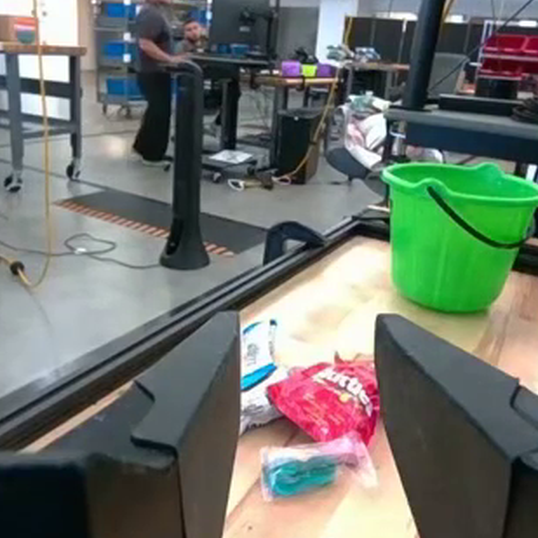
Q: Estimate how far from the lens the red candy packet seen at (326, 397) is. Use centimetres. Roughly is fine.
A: 38cm
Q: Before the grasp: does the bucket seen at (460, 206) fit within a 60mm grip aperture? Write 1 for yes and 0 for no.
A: 0
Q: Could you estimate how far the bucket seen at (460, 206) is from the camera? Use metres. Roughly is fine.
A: 0.52m
